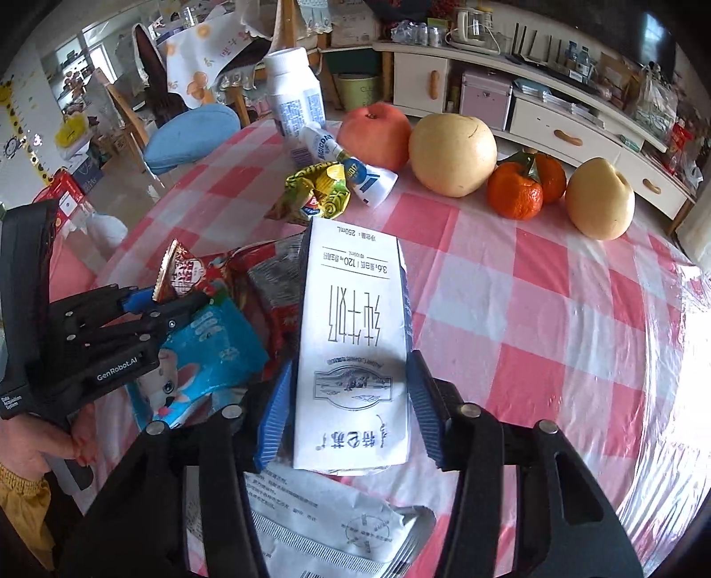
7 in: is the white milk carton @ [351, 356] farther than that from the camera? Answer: no
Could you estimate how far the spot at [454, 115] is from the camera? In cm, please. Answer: 17.6 cm or so.
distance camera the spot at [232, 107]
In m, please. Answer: It's 1.151 m away.
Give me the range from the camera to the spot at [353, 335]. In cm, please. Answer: It's 11.9 cm away.
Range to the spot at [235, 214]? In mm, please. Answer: Roughly 252 mm from the viewpoint.
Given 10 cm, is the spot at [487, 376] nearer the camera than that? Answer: no
